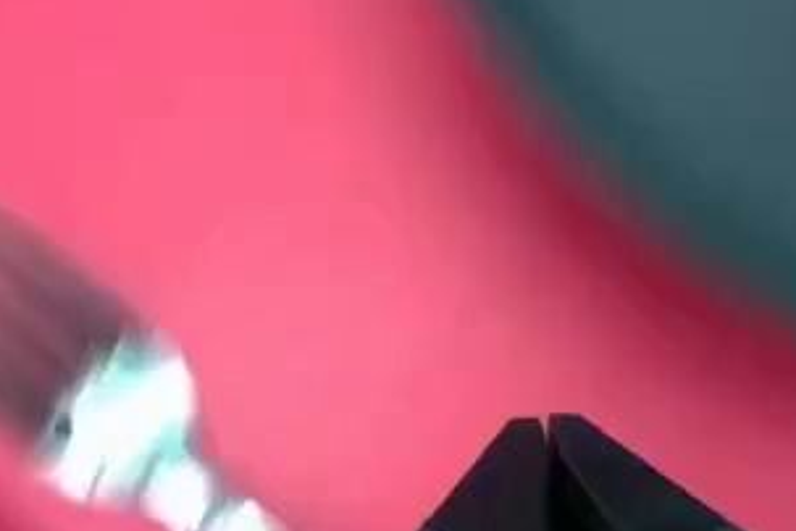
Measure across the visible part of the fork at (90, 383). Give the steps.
Real span: about 2.9 cm
Edge pixels: (34, 445), (144, 324)
Span in the image = sqrt((144 - 34)^2 + (445 - 324)^2) = 164 px
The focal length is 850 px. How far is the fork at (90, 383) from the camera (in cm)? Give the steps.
Depth = focal length * real span / span in the image = 850 * 2.9 / 164 = 15.0 cm
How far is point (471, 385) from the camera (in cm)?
15.9
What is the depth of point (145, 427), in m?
0.154
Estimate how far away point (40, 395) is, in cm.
15.4
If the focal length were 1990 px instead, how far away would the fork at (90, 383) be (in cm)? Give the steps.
Depth = focal length * real span / span in the image = 1990 * 2.9 / 164 = 35.2 cm
